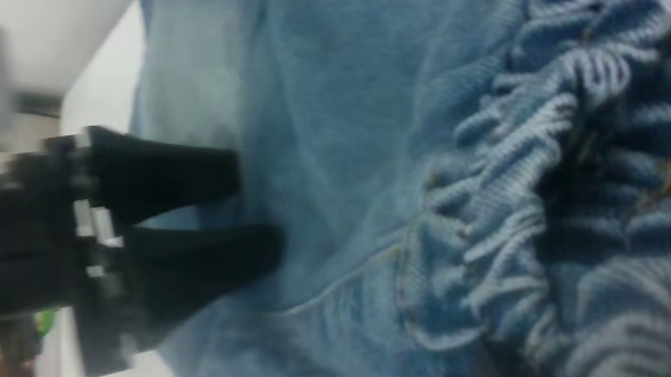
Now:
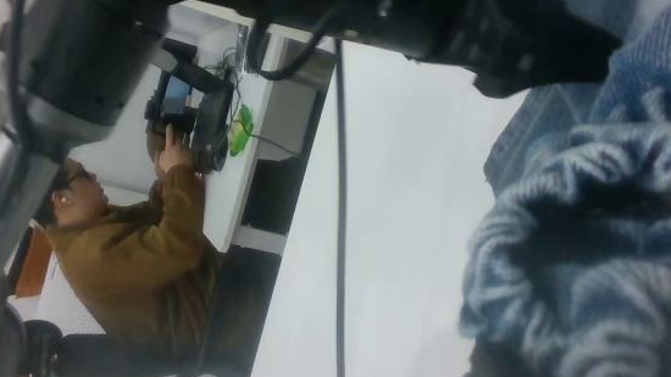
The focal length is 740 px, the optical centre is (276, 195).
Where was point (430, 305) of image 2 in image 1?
out of view
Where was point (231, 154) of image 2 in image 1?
[44, 332]
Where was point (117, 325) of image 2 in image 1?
out of view
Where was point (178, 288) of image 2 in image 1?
out of view
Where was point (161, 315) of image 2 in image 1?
out of view
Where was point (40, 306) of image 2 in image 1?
out of view
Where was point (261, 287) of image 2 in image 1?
out of view
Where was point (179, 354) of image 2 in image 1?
out of view
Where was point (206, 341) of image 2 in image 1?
out of view
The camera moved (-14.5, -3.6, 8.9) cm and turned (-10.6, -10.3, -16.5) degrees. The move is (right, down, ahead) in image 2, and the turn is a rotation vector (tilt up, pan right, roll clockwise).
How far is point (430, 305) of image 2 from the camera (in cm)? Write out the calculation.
Match in image 1: out of view, so can't triangulate
Estimated depth ≈ 53.2 cm
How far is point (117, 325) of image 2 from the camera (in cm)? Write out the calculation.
Match in image 1: out of view, so can't triangulate
Estimated depth ≈ 214.6 cm
